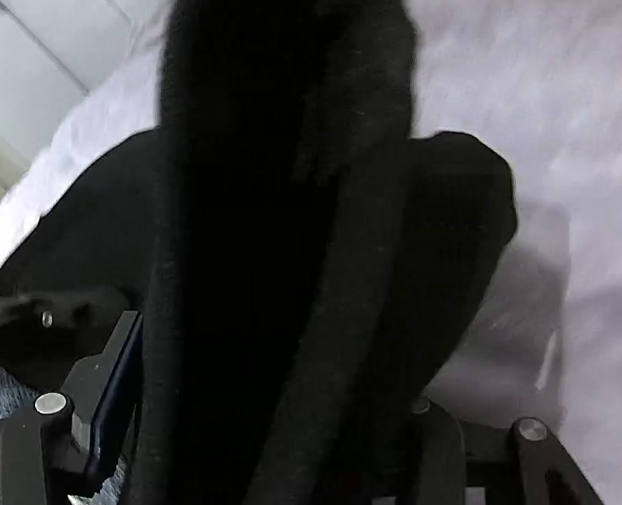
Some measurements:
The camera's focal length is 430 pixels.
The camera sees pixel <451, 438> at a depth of 3.0 inches.
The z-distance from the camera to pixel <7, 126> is 50.3 inches.
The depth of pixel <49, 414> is 2.8 inches.
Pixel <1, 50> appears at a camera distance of 45.7 inches.
